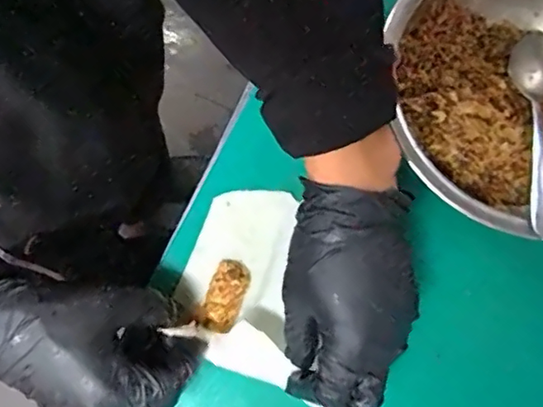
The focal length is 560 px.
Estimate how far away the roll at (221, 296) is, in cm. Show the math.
Edges: (240, 261), (211, 330)
Actual size ≈ 5.3 cm
Apparent size = √((240 - 211)² + (330 - 261)²) = 75 px
Distance = focal length × actual size / apparent size = 560 × 5.3 / 75 = 39.6 cm
